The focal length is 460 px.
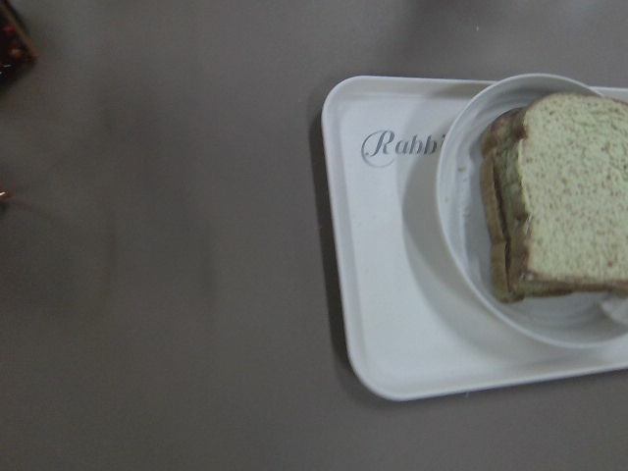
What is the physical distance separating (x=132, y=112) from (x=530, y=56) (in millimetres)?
310

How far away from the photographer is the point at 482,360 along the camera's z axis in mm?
313

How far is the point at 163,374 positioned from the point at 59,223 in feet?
0.353

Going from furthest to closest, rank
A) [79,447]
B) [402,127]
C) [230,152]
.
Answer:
[402,127] → [230,152] → [79,447]

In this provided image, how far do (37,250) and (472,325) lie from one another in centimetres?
27.9

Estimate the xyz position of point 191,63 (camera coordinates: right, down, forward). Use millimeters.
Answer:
(-81, -116, 303)

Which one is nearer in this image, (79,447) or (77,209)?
(79,447)

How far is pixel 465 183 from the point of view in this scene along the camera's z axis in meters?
0.332

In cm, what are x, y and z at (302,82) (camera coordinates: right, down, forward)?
(-0.8, -10.9, 31.9)

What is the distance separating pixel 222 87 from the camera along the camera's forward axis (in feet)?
1.000

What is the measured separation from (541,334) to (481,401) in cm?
6.1

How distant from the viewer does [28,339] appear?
25.4 cm

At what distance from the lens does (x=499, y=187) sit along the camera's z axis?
1.026 feet

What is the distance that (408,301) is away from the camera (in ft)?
1.011

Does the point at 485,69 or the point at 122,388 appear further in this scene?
the point at 485,69

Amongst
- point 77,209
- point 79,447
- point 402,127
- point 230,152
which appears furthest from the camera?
point 402,127

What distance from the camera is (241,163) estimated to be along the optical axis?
299mm

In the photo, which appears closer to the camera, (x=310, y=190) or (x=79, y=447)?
(x=79, y=447)

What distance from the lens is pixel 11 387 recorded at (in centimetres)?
24.8

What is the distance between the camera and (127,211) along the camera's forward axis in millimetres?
277

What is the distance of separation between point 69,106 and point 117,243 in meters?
0.090

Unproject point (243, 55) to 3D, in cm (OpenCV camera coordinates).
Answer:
(-4.8, -12.5, 31.2)

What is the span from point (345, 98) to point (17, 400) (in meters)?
0.271
